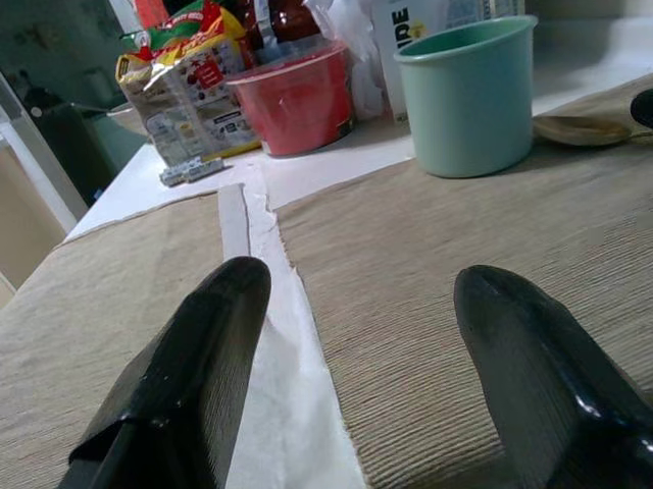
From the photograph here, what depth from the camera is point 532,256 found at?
0.578ft

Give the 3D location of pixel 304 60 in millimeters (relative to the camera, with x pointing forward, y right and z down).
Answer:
(356, -24, -161)

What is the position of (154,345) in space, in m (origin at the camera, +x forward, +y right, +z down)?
(0.067, -0.029, 0.017)

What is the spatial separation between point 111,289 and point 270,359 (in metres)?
0.152

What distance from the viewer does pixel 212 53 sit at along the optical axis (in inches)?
16.41

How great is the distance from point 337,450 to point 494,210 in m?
0.149

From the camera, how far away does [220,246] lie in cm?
27.8

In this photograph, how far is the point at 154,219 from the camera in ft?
1.169

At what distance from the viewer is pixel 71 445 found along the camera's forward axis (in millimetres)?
157

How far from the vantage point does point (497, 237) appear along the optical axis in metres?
0.195

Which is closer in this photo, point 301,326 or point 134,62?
point 301,326

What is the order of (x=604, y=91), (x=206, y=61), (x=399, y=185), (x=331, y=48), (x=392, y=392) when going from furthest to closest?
(x=206, y=61), (x=331, y=48), (x=604, y=91), (x=399, y=185), (x=392, y=392)

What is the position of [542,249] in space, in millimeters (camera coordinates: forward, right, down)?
(178, 92, 2)

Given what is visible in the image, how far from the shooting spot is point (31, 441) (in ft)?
0.544

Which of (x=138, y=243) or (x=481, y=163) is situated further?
(x=138, y=243)

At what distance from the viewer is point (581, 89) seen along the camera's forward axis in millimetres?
329

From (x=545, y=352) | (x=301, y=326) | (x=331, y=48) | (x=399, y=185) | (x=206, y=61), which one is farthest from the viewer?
(x=206, y=61)

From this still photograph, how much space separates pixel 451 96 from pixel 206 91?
29.6 cm

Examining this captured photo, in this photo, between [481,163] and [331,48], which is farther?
[331,48]

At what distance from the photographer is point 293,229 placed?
0.879ft

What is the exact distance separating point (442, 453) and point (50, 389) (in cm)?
18.2

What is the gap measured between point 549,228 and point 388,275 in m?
0.078

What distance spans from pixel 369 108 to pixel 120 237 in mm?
258
